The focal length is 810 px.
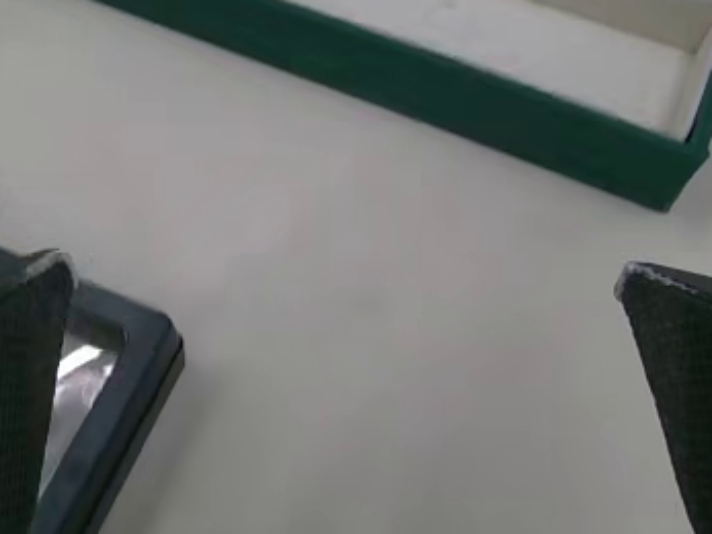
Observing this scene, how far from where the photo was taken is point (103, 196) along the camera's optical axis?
18.4cm

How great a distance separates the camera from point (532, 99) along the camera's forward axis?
184 mm

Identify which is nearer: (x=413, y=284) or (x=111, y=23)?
(x=413, y=284)

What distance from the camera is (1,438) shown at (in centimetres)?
7.4

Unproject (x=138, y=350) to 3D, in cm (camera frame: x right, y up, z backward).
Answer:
(-4.1, -1.6, -15.1)

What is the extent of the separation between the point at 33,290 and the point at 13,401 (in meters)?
0.012

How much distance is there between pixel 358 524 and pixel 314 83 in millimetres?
109

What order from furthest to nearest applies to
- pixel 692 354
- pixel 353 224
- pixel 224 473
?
1. pixel 353 224
2. pixel 224 473
3. pixel 692 354

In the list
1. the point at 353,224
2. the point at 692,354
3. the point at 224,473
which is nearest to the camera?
the point at 692,354

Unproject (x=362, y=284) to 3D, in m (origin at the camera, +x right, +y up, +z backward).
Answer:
(0.001, -0.004, -0.177)

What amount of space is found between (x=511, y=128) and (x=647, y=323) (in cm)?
9.9

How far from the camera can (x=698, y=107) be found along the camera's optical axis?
0.183 meters

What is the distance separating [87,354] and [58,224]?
0.113 feet

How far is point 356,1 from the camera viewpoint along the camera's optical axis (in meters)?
0.213

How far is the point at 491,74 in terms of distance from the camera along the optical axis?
185 millimetres

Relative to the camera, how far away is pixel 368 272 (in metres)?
0.179

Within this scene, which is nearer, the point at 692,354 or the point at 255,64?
the point at 692,354

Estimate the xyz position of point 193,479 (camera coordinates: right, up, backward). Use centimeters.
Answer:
(-3.1, -4.1, -15.5)

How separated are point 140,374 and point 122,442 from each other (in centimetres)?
1.3

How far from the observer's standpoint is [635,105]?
0.204 m

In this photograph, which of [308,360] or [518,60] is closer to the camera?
[308,360]

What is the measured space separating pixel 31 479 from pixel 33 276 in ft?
0.070

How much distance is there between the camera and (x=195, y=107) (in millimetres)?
199
